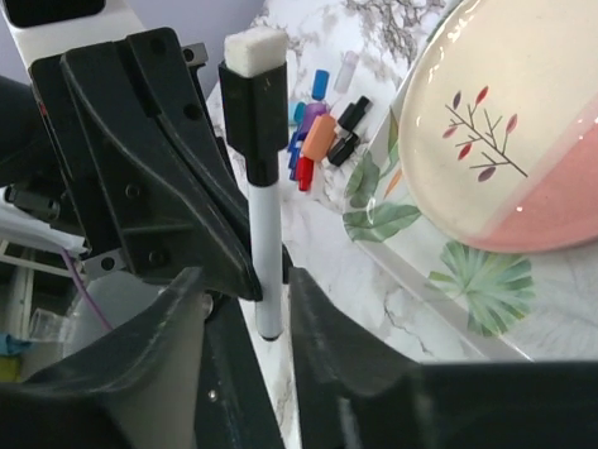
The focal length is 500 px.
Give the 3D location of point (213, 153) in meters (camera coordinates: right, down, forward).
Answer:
(-0.033, -0.027, 0.186)

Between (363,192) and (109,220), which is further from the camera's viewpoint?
(363,192)

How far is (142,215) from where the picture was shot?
0.666 feet

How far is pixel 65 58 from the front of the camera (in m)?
0.184

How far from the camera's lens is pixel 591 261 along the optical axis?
0.866 feet

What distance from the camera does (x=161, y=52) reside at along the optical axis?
0.199 m

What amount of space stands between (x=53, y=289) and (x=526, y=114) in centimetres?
287.1

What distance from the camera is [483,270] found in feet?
1.024

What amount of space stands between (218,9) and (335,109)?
1.112 feet

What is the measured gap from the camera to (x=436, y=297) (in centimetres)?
32.5

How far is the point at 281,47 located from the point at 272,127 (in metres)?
0.019

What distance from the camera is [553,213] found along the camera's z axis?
277 mm

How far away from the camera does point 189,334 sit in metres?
0.107

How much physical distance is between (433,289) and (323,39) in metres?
0.330

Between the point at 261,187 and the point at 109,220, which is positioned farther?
the point at 109,220

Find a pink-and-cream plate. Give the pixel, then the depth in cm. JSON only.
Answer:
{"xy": [541, 122], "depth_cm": 29.7}

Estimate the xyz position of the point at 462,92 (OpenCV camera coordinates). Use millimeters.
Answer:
(114, -92, 353)
